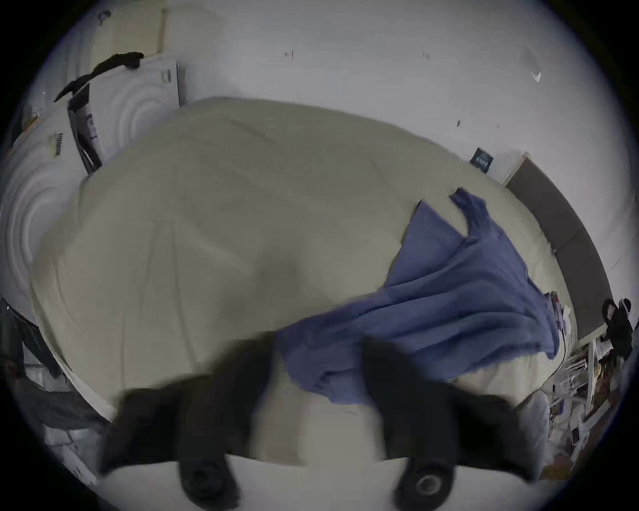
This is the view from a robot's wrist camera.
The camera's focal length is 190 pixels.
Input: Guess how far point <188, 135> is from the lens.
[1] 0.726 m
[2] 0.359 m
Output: [2]
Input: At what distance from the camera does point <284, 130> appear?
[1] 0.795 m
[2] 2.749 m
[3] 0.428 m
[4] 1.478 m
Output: [3]
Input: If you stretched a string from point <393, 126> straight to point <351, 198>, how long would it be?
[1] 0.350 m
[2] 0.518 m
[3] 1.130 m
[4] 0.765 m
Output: [4]
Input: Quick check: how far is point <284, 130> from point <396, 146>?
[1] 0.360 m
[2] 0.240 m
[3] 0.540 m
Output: [1]
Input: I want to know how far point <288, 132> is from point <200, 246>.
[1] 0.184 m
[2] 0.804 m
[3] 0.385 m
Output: [3]
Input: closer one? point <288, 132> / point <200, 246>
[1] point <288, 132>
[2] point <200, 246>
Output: [2]
